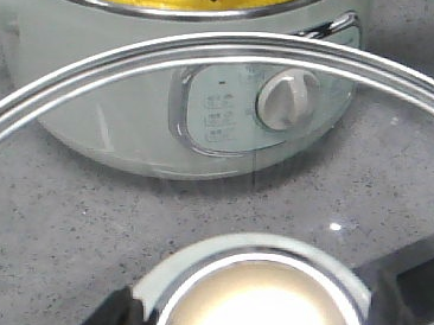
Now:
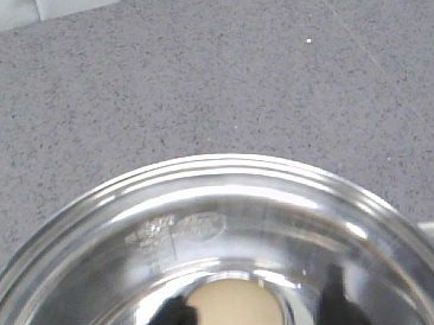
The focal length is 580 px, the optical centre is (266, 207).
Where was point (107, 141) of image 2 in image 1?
out of view
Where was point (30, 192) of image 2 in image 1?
out of view
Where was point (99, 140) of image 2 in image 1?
out of view
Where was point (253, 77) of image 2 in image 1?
out of view
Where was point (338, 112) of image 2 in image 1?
out of view
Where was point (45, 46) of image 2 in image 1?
out of view
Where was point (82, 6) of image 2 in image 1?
out of view
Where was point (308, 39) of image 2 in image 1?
out of view
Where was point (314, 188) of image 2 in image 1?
out of view
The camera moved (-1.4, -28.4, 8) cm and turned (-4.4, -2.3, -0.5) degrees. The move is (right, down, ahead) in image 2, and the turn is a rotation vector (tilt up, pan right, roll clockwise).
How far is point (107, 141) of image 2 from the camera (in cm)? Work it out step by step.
In image 1: out of view, so can't triangulate
Depth by eye ≈ 50.8 cm
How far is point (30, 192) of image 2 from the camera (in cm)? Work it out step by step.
In image 1: out of view, so can't triangulate
Depth by eye ≈ 47.2 cm
